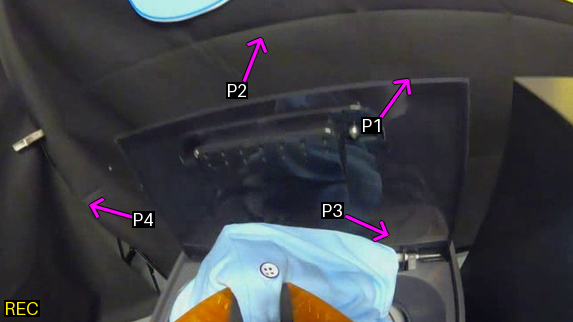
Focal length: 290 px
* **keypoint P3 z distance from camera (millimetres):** 286
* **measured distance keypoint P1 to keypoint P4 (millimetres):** 973
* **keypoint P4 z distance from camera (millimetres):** 794
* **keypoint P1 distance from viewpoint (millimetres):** 199
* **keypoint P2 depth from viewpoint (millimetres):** 483
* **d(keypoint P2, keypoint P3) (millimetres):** 422
